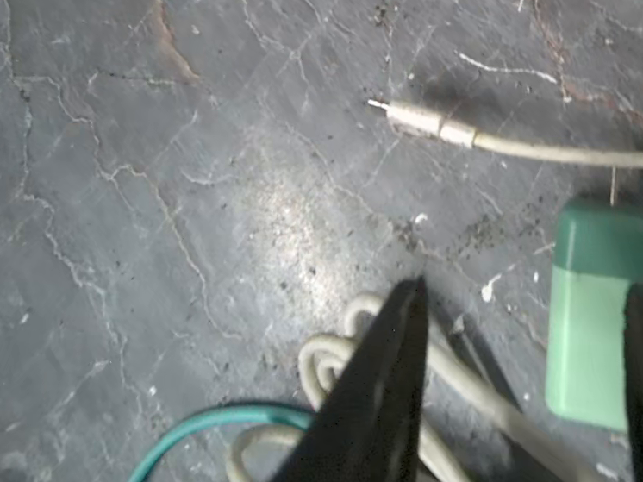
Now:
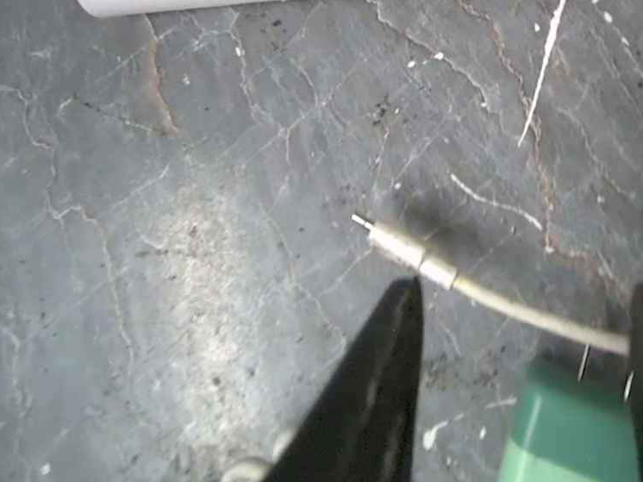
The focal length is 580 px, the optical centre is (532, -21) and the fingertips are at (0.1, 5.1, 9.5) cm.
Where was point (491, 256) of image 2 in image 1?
[513, 118]
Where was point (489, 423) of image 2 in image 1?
[540, 267]
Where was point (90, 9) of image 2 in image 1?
out of view
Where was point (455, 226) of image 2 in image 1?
[473, 99]
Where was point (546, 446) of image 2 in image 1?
[588, 262]
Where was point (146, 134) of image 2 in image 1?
[171, 87]
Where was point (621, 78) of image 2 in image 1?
out of view
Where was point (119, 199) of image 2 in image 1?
[160, 150]
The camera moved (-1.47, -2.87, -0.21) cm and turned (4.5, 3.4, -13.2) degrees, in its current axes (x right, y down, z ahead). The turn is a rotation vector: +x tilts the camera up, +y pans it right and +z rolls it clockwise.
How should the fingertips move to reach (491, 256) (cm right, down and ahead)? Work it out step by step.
Same point in image 1: (513, 118)
Lens distortion: small, but non-square pixels can throw off triangulation
Depth ≈ 17.9 cm
Right of the camera ≈ -1.3 cm
Down from the camera ≈ 8.0 cm
Offset = (right, down, depth) - fingertips = (-1.3, 8.0, 17.9) - (0.1, 5.1, 9.5) = (-1.4, 2.9, 8.4) cm
Between the fingers? no
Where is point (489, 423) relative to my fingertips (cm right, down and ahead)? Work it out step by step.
Same point in image 1: (540, 267)
Lens distortion: small, but non-square pixels can throw off triangulation
Depth ≈ 16.5 cm
Right of the camera ≈ -1.2 cm
Down from the camera ≈ 11.8 cm
Offset = (right, down, depth) - fingertips = (-1.2, 11.8, 16.5) - (0.1, 5.1, 9.5) = (-1.3, 6.7, 7.0) cm
Between the fingers? no
